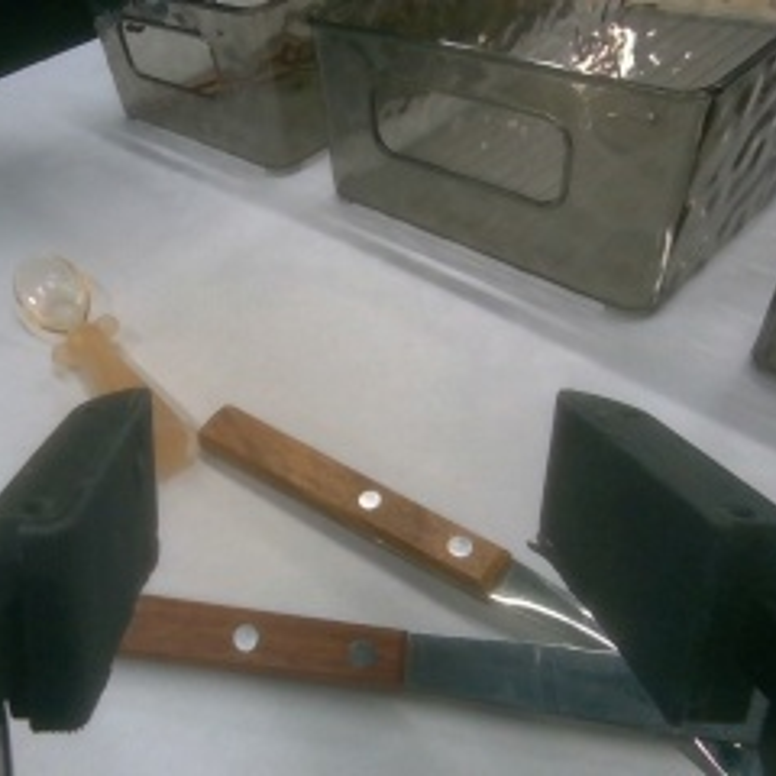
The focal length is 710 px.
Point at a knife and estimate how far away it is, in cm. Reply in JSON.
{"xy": [522, 677], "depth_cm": 15.0}
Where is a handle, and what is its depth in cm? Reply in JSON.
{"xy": [295, 467], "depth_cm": 19.9}
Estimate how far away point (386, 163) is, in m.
0.279
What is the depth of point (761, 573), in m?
0.068
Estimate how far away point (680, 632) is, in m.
0.073
